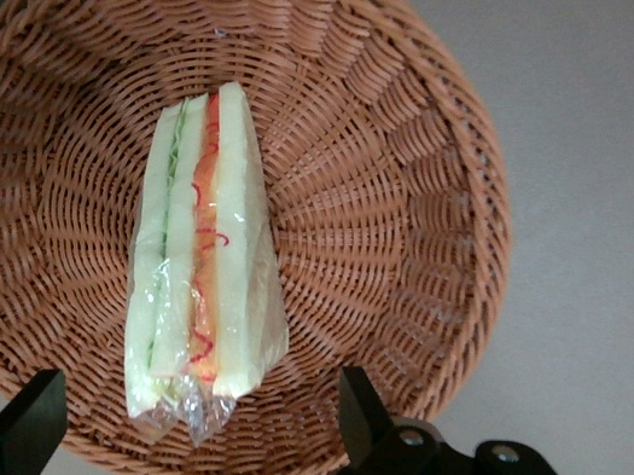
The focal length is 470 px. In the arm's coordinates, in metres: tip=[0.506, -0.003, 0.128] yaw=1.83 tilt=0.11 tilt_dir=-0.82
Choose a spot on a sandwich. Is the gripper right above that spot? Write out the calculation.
Sandwich: pixel (203, 270)
Spot straight below the gripper: (230, 377)
Error right in the picture ≈ -0.013 m
Error up in the picture ≈ 0.031 m
Picture right, in the arm's axes = (cos(yaw), sin(yaw)) = (cos(1.83), sin(1.83)) = (-0.256, 0.967)
Picture up, in the arm's axes = (-sin(yaw), cos(yaw)) = (-0.967, -0.256)
Move = error right × picture right + error up × picture up = -0.013 × (-0.256, 0.967) + 0.031 × (-0.967, -0.256) = (-0.027, -0.021) m
Goal = tip + move = (0.506, -0.003) + (-0.027, -0.021) = (0.479, -0.024) m
Length of the move = √((-0.027)² + (-0.021)²) = 0.034 m
Lined up (within 0.02 m)? 0.034 ≥ 0.02, so no
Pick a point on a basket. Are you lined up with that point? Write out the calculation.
Basket: pixel (396, 173)
Spot straight below the gripper: (230, 377)
Error right in the picture ≈ 0.074 m
Error up in the picture ≈ 0.059 m
Picture right, in the arm's axes = (cos(yaw), sin(yaw)) = (cos(1.83), sin(1.83)) = (-0.256, 0.967)
Picture up, in the arm's axes = (-sin(yaw), cos(yaw)) = (-0.967, -0.256)
Move = error right × picture right + error up × picture up = 0.074 × (-0.256, 0.967) + 0.059 × (-0.967, -0.256) = (-0.076, 0.056) m
Goal = tip + move = (0.506, -0.003) + (-0.076, 0.056) = (0.430, 0.053) m
Length of the move = √((-0.076)² + 0.056²) = 0.094 m
Lined up (within 0.02 m)? 0.094 ≥ 0.02, so no
